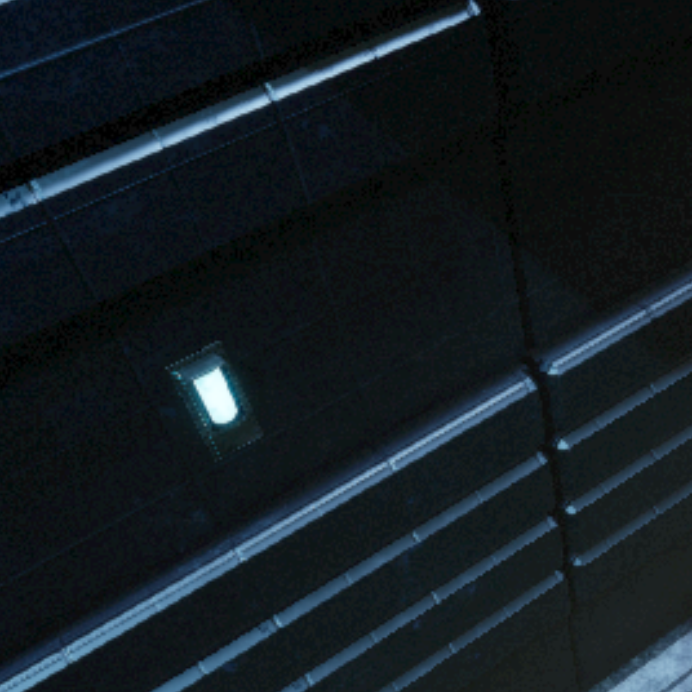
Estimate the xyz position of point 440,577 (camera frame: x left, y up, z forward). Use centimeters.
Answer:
(-97, -234, 797)

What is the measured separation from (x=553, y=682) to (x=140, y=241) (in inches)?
320

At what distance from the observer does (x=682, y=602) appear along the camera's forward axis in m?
11.0

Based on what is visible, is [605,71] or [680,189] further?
[680,189]

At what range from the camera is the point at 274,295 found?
20.3 feet

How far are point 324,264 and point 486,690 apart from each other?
6157 mm

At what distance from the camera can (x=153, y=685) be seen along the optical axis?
22.9 feet

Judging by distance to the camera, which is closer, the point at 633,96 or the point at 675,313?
the point at 633,96

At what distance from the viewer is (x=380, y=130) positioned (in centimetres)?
584

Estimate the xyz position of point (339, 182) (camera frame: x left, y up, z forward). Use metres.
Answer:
(0.00, 1.05, 5.84)

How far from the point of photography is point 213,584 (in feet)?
21.9

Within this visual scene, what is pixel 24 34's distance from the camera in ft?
15.5

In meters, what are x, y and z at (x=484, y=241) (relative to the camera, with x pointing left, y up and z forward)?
(-1.16, 0.80, 6.86)

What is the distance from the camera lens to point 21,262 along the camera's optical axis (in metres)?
5.12

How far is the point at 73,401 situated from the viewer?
5802 mm

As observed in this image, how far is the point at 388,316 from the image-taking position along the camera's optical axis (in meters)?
6.72

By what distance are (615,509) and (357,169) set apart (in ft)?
17.1

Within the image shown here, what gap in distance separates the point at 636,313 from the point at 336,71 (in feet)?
12.9

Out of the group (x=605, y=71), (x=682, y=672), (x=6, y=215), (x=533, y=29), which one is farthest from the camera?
(x=682, y=672)

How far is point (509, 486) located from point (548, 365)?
4.12ft

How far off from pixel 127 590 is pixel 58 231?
305cm

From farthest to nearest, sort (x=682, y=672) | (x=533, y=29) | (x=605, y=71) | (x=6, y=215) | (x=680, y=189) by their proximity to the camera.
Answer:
(x=682, y=672), (x=680, y=189), (x=605, y=71), (x=533, y=29), (x=6, y=215)

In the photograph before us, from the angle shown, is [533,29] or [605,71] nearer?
[533,29]
